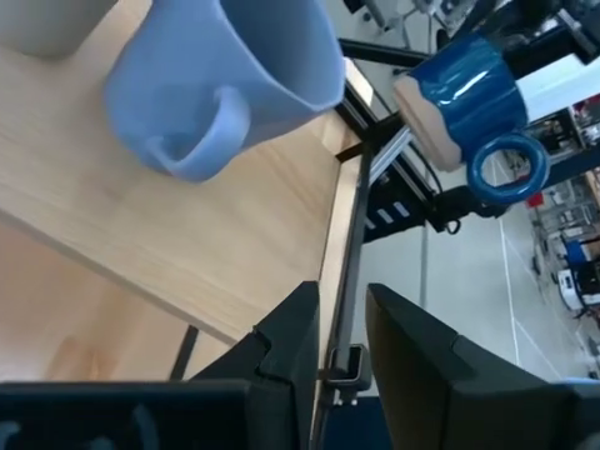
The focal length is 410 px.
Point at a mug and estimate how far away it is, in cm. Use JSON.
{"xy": [226, 74], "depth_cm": 15.4}
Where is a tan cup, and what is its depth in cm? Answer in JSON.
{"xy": [44, 26], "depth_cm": 17.4}
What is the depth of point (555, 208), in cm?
438.9
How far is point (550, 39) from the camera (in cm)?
36.7
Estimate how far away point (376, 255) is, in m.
2.012
